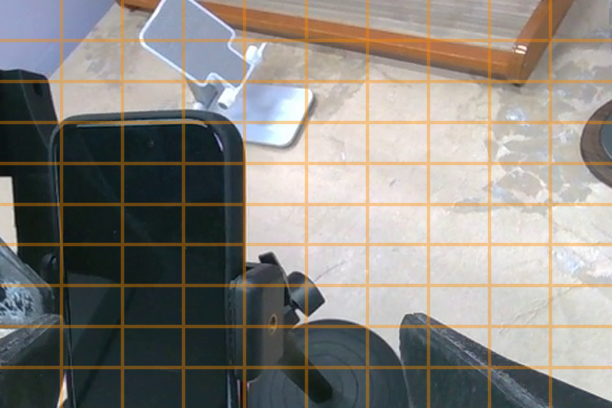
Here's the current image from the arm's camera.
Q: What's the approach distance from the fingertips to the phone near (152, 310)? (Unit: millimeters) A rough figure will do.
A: 31 millimetres ahead.
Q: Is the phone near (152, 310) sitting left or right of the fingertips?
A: Left for the phone near (152, 310).
